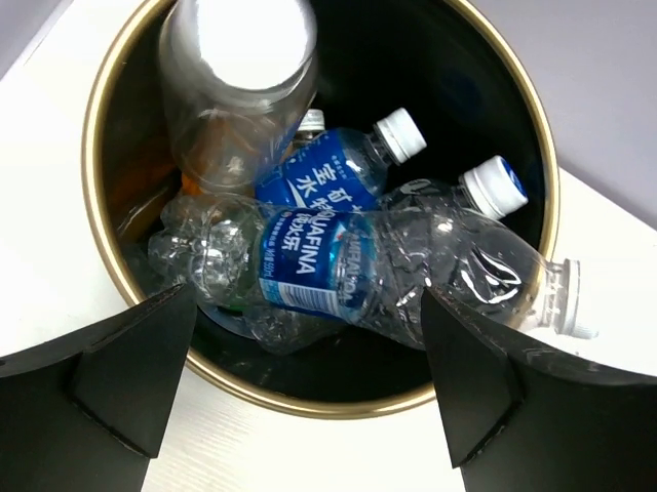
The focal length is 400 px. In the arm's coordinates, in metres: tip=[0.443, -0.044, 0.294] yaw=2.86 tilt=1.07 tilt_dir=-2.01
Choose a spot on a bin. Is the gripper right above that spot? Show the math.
Bin: pixel (427, 56)
Going straight down, the gripper lands at: (280, 300)
Gap right in the image ≈ 0.083 m
Gap up in the image ≈ 0.145 m
Image right, in the arm's axes = (cos(yaw), sin(yaw)) = (cos(2.86), sin(2.86)) = (-0.961, 0.278)
Image up, in the arm's axes = (-sin(yaw), cos(yaw)) = (-0.278, -0.961)
Move = gap right * image right + gap up * image up = 0.083 * (-0.961, 0.278) + 0.145 * (-0.278, -0.961) = (-0.120, -0.116) m
Goal = tip + move = (0.443, -0.044) + (-0.120, -0.116) = (0.323, -0.160) m
Distance to move = sqrt((-0.120)^2 + (-0.116)^2) = 0.167 m
Lined up (within 0.02 m)? 0.167 >= 0.02, so no
